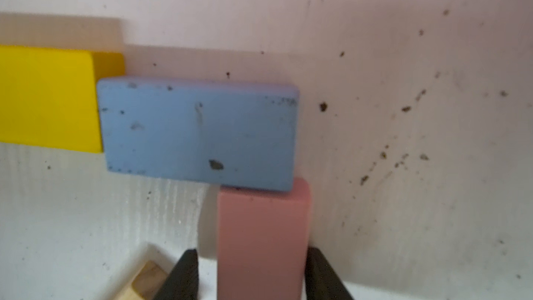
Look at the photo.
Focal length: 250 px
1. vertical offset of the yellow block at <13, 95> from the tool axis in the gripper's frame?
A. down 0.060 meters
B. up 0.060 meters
B
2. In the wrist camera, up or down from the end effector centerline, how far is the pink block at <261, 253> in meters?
up 0.017 meters
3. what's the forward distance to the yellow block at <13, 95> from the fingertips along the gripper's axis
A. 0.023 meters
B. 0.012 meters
B
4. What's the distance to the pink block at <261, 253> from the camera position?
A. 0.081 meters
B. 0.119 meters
A
